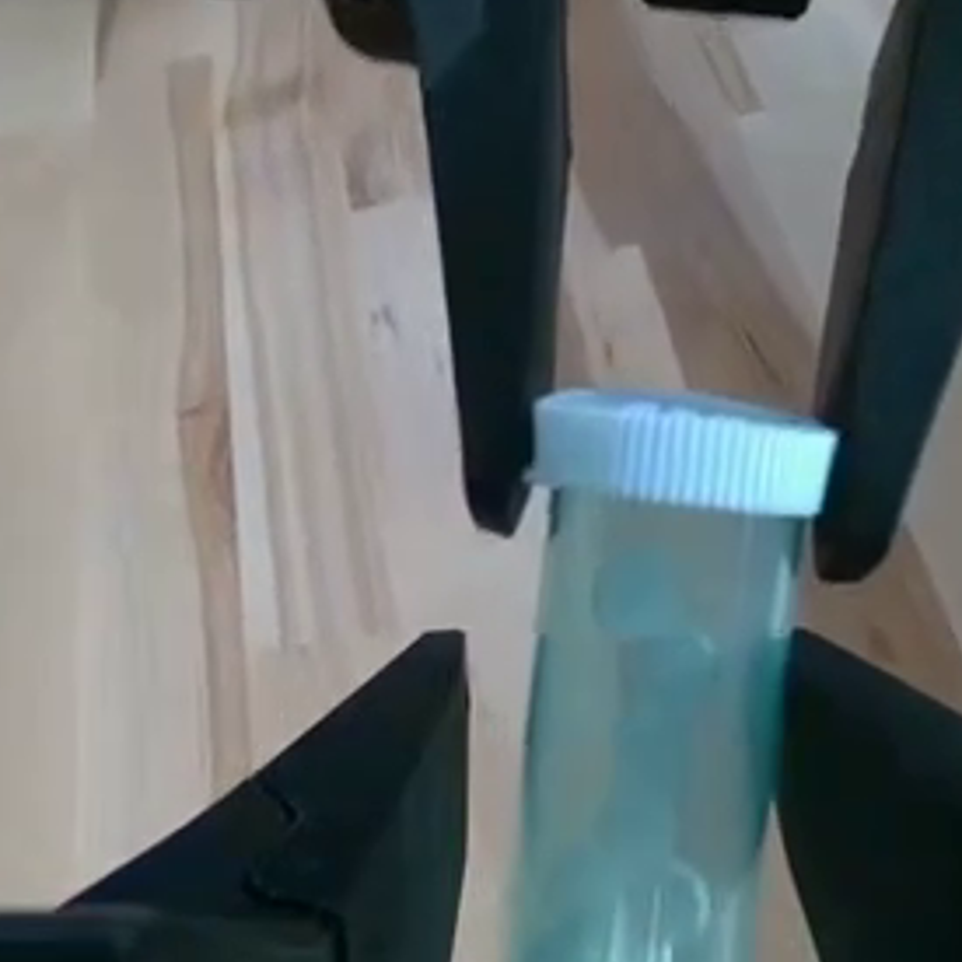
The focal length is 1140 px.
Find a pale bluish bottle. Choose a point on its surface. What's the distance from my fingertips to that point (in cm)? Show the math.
Where the fingertips would meet: at (636, 670), depth ≈ 10.9 cm
Pale bluish bottle: at (652, 722), depth ≈ 9.4 cm
Forward = object depth − fingertip depth = 9.4 − 10.9 = -1.5 cm
Right of the fingertips ≈ 0.0 cm
Down from the fingertips ≈ 0.2 cm
Straight-line distance = √(forward² + right² + down²) = √((-1.5)² + 0.0² + 0.2²) = 1.5 cm
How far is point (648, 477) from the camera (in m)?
0.089
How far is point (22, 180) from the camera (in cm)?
39.5
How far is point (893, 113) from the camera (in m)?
0.103
